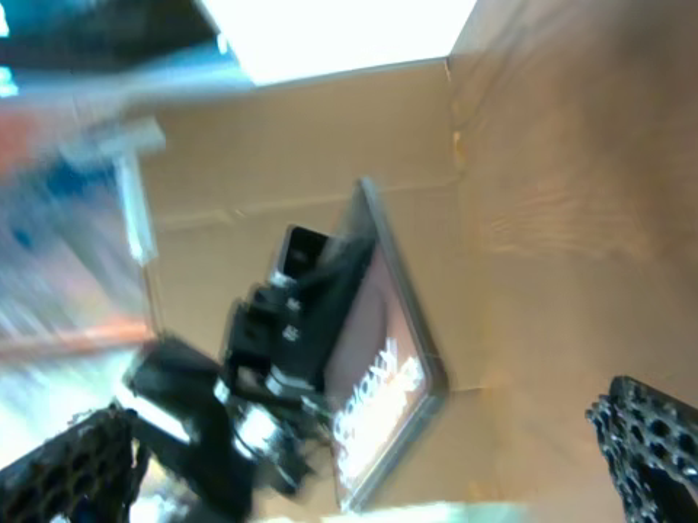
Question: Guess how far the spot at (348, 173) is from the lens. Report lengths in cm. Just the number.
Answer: 84.6

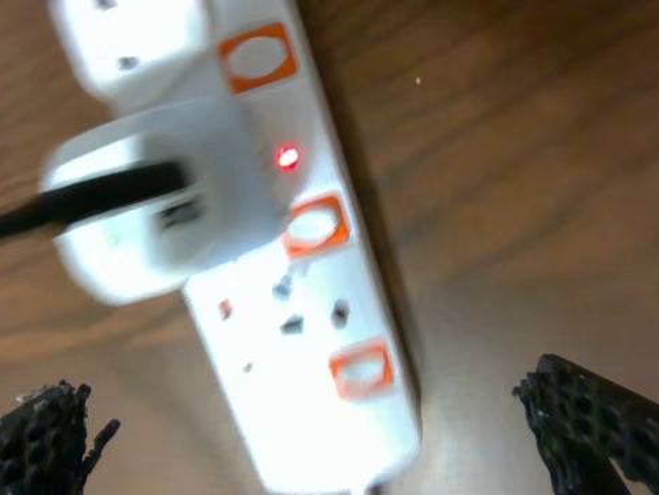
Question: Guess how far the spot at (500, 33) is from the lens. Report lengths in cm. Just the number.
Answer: 14.8

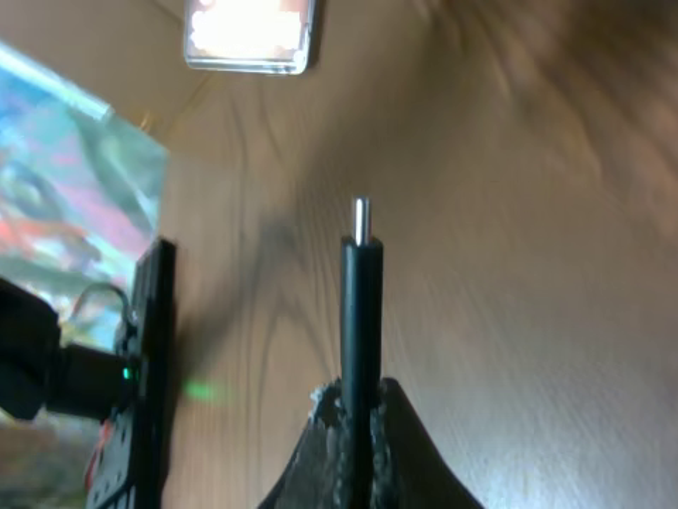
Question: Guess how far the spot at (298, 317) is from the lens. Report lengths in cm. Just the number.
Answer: 32.3

